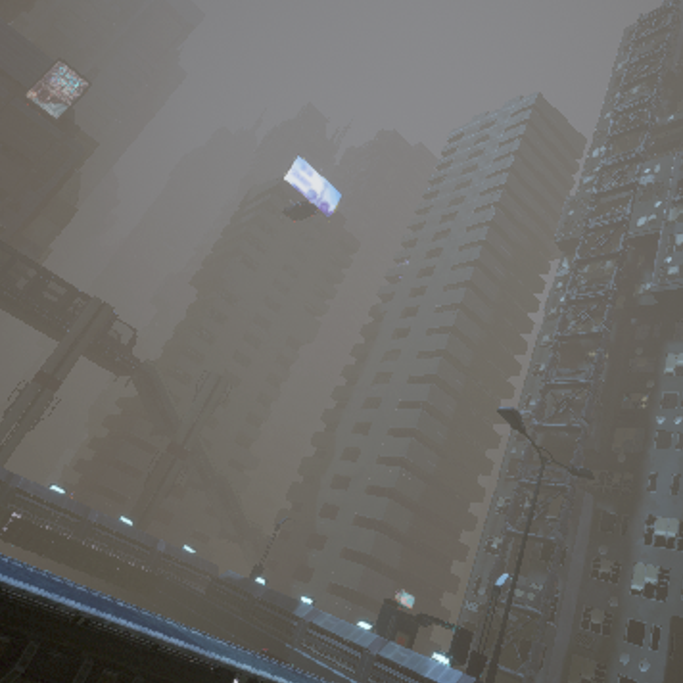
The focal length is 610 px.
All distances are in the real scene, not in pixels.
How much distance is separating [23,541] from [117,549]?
6.37 metres

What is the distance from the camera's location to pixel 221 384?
2653 inches

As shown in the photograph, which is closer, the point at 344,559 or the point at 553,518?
the point at 553,518

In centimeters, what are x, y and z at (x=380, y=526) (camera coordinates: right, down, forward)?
(404, 1669, 5981)

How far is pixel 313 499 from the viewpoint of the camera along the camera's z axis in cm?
6787

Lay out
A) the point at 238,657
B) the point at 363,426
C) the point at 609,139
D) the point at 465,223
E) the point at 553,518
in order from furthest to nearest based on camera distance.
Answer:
the point at 465,223 > the point at 363,426 > the point at 609,139 > the point at 553,518 > the point at 238,657

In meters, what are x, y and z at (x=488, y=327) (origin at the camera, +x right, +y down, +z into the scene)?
(17.30, -2.03, 70.32)

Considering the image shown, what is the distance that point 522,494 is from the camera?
46307 mm

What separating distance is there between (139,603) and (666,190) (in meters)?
54.1

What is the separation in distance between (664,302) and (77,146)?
218 ft

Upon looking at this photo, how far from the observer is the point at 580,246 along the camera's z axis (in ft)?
174

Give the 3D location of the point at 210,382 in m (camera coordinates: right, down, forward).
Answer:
(-13.32, 3.75, 66.70)

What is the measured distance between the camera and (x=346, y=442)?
68.9 meters

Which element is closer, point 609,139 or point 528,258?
point 609,139

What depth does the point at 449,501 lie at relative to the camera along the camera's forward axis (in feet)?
208

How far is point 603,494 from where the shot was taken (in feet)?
141

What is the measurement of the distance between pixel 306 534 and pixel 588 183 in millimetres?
46371

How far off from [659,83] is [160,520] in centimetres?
7307

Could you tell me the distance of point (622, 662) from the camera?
36732mm

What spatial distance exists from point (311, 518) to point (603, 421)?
109 feet

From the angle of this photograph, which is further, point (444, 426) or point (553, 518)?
point (444, 426)

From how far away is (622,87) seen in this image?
200 feet

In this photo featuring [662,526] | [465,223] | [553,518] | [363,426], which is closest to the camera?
[662,526]
